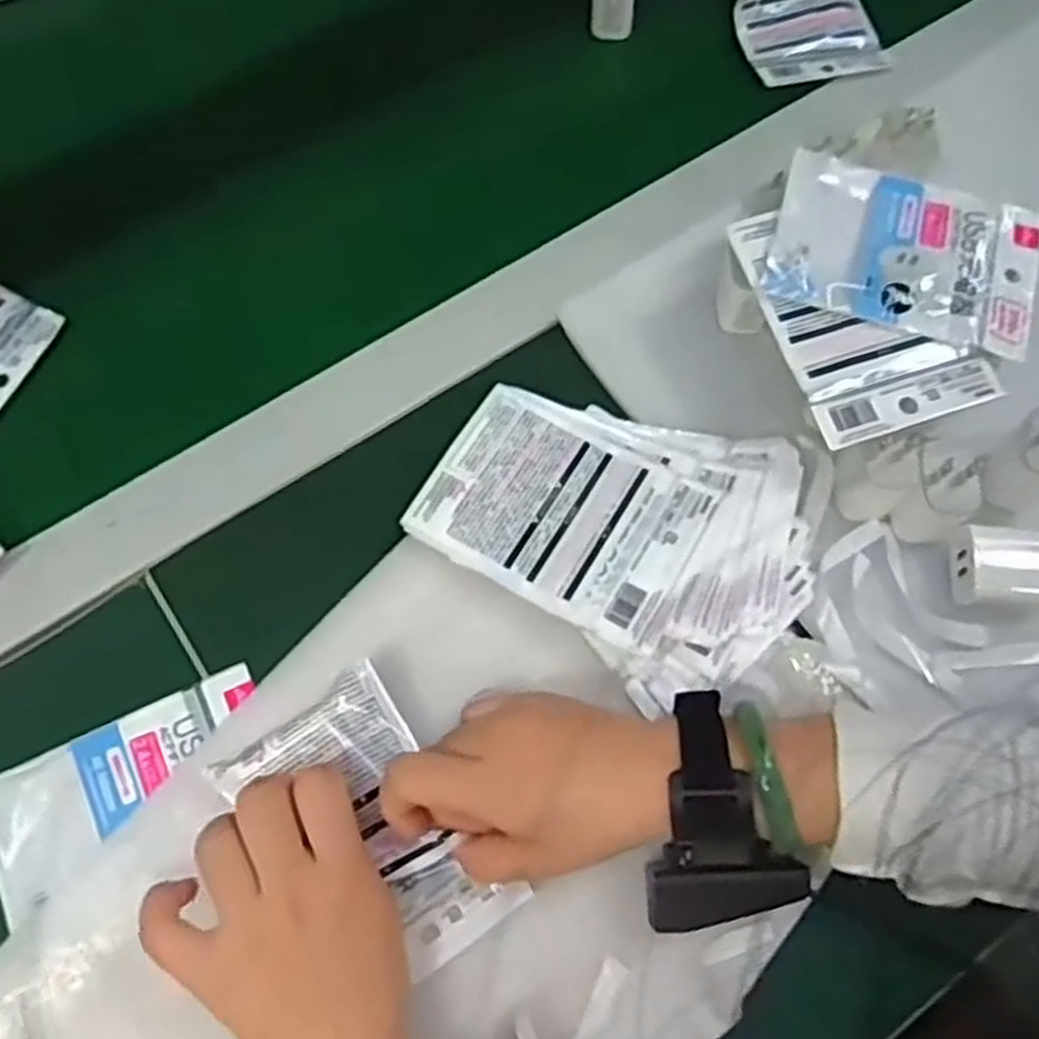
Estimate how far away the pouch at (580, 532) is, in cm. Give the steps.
Edge pixels: (453, 441), (680, 572)
Actual span ≈ 13.8 cm
Span in pixels = sqrt((680 - 453)^2 + (572 - 441)^2) = 262 px
Focal length ≈ 890 px
Distance from the camera = focal length * actual span / span in pixels = 890 * 13.8 / 262 = 46.9 cm
